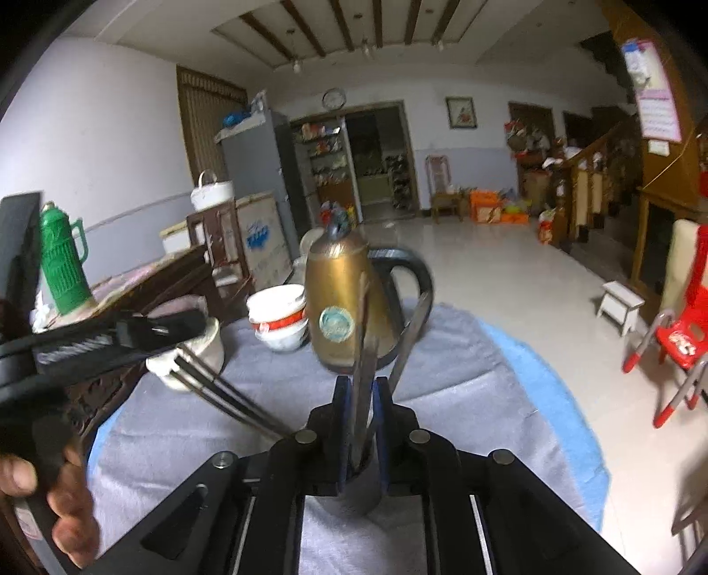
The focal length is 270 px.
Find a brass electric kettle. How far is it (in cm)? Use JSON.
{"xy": [337, 258], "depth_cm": 37.9}
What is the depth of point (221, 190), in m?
1.545
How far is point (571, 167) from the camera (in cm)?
180.5
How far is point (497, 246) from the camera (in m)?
2.614
